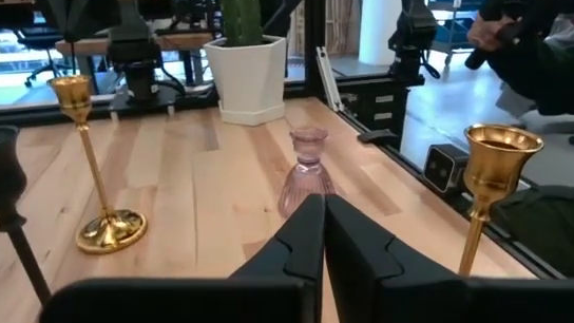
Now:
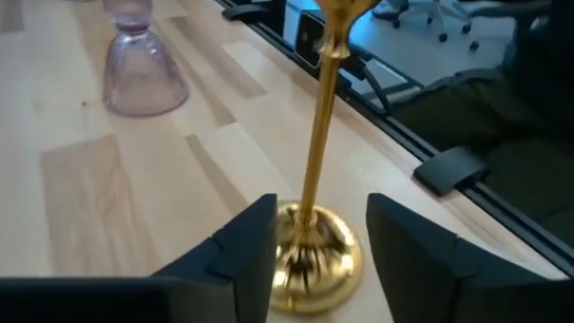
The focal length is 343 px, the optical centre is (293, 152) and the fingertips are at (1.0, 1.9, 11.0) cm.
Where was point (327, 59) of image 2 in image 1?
[475, 220]
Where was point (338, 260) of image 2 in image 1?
out of view
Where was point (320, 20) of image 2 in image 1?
[450, 157]
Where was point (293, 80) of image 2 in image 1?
[423, 201]
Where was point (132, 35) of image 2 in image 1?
[308, 166]
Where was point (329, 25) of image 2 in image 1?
[478, 203]
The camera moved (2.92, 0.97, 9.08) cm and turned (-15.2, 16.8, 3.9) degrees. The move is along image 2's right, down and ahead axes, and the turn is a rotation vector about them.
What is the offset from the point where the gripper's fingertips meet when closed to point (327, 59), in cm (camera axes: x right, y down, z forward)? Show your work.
Match in image 1: (475, 220)
Lens distortion: small
Without the rotation = (475, 220) rotated by (15.2, -16.8, -3.9) degrees = (360, 117)
Disparity in y = 117 - 59 = 58 px
Pixels from centre = 117 - 152 = -35 px
Depth = (focal length * move down - pixels from centre * move ahead) / disparity = (343 * 0.97 - (-35) * 9.08) / 58 = (332.71 - (-317.8)) / 58 = 650.51 / 58 = 11.2 cm
Right of the camera = (x - centre x) * depth / focal length = (327 - 293) * 11.2 / 343 = 1.1 cm
Down from the camera = (y - centre y) * depth / focal length = (59 - 152) * 11.2 / 343 = -3.0 cm
From the fingertips = (right, down, depth) - fingertips = (1.1, -3.0, 11.2) - (1.0, 1.9, 11.0) = (0.1, -4.9, 0.2) cm
If I closed now, would that point be between the fingertips? no
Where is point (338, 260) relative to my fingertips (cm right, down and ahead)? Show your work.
Match in image 1: out of view, so can't triangulate
Estimated depth: about 18.2 cm
Right of the camera = (x - centre x) * depth / focal length = (338 - 293) * 18.2 / 343 = 2.4 cm
Down from the camera = (y - centre y) * depth / focal length = (260 - 152) * 18.2 / 343 = 5.7 cm
From the fingertips = (right, down, depth) - fingertips = (2.4, 5.7, 18.2) - (1.0, 1.9, 11.0) = (1.4, 3.8, 7.2) cm
If I closed now, would that point be between the fingertips? no
